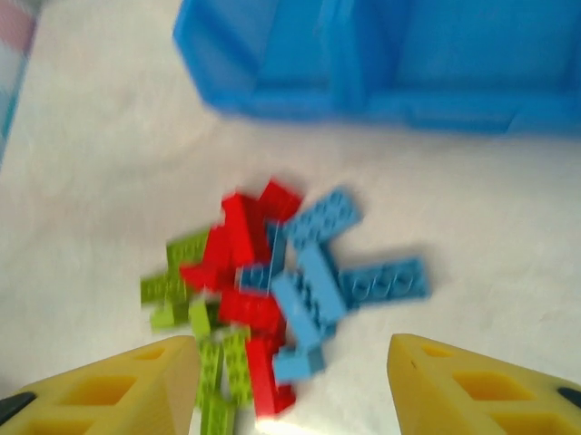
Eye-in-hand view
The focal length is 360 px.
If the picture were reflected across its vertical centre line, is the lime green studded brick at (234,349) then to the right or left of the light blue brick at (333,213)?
right

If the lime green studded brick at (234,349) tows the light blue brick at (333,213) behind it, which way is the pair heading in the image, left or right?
left

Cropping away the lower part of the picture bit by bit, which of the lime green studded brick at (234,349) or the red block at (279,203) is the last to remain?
the red block

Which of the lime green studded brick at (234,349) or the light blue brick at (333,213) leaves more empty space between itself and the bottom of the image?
the light blue brick

